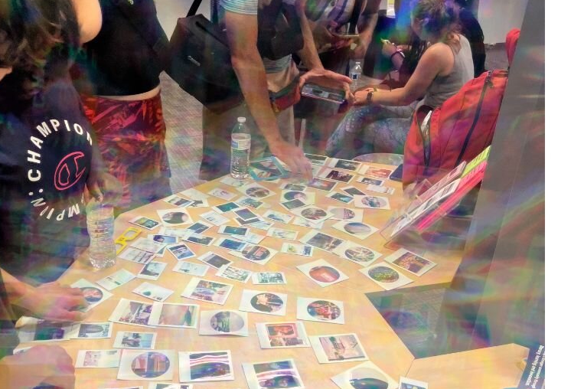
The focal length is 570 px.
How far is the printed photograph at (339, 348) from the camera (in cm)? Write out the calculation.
Edges: (312, 349), (362, 346)
Actual size ≈ 8.5 cm
Size in the image = sqrt((362 - 312)^2 + (349 - 346)^2) = 50 px
Depth = focal length * actual size / size in the image = 570 * 8.5 / 50 = 96.9 cm
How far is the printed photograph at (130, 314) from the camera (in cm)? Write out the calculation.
Edges: (111, 314), (154, 318)
Actual size ≈ 7.5 cm
Size in the image = sqrt((154 - 111)^2 + (318 - 314)^2) = 43 px
Depth = focal length * actual size / size in the image = 570 * 7.5 / 43 = 99.4 cm
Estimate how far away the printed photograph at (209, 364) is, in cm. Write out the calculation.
Edges: (178, 368), (233, 365)
Actual size ≈ 8.7 cm
Size in the image = sqrt((233 - 178)^2 + (368 - 365)^2) = 55 px
Depth = focal length * actual size / size in the image = 570 * 8.7 / 55 = 90.2 cm
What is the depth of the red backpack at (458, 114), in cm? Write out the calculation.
Edges: (518, 29), (403, 184)
Actual size ≈ 47.5 cm
Size in the image = sqrt((518 - 403)^2 + (184 - 29)^2) = 193 px
Depth = focal length * actual size / size in the image = 570 * 47.5 / 193 = 140.3 cm
